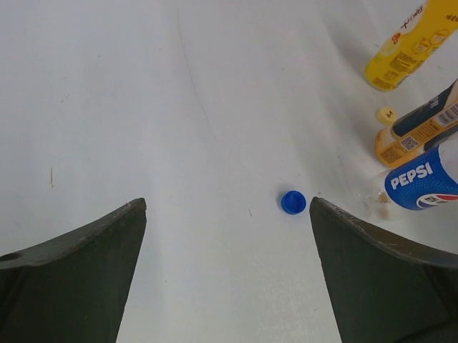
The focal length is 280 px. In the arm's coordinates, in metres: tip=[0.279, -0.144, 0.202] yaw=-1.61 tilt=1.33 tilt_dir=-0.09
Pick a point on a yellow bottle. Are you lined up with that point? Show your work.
Yellow bottle: pixel (433, 21)
Spot straight below the gripper: (197, 260)
Offset right in the picture ~ 0.293 m
Offset up in the picture ~ 0.300 m
Picture right, in the arm's axes = (cos(yaw), sin(yaw)) = (cos(-1.61), sin(-1.61)) = (-0.039, -0.999)
Picture up, in the arm's axes = (-sin(yaw), cos(yaw)) = (0.999, -0.039)
Move = offset right * picture right + offset up * picture up = 0.293 * (-0.039, -0.999) + 0.300 * (0.999, -0.039) = (0.288, -0.304) m
New position = tip + move = (0.279, -0.144) + (0.288, -0.304) = (0.567, -0.448) m
Distance to move = sqrt(0.288**2 + (-0.304)**2) = 0.419 m
Lined up (within 0.02 m)? 0.419 >= 0.02, so no
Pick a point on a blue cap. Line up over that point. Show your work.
Blue cap: pixel (293, 200)
Spot straight below the gripper: (197, 260)
Offset right in the picture ~ 0.122 m
Offset up in the picture ~ 0.079 m
Picture right, in the arm's axes = (cos(yaw), sin(yaw)) = (cos(-1.61), sin(-1.61)) = (-0.039, -0.999)
Picture up, in the arm's axes = (-sin(yaw), cos(yaw)) = (0.999, -0.039)
Move = offset right * picture right + offset up * picture up = 0.122 * (-0.039, -0.999) + 0.079 * (0.999, -0.039) = (0.074, -0.125) m
New position = tip + move = (0.279, -0.144) + (0.074, -0.125) = (0.353, -0.269) m
Distance to move = sqrt(0.074**2 + (-0.125)**2) = 0.145 m
Lined up before moving (within 0.02 m)? 0.145 >= 0.02, so no
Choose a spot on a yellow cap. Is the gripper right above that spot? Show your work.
Yellow cap: pixel (387, 116)
Spot straight below the gripper: (197, 260)
Offset right in the picture ~ 0.298 m
Offset up in the picture ~ 0.233 m
Picture right, in the arm's axes = (cos(yaw), sin(yaw)) = (cos(-1.61), sin(-1.61)) = (-0.039, -0.999)
Picture up, in the arm's axes = (-sin(yaw), cos(yaw)) = (0.999, -0.039)
Move = offset right * picture right + offset up * picture up = 0.298 * (-0.039, -0.999) + 0.233 * (0.999, -0.039) = (0.221, -0.307) m
New position = tip + move = (0.279, -0.144) + (0.221, -0.307) = (0.500, -0.451) m
Distance to move = sqrt(0.221**2 + (-0.307)**2) = 0.378 m
Lined up (within 0.02 m)? 0.378 >= 0.02, so no
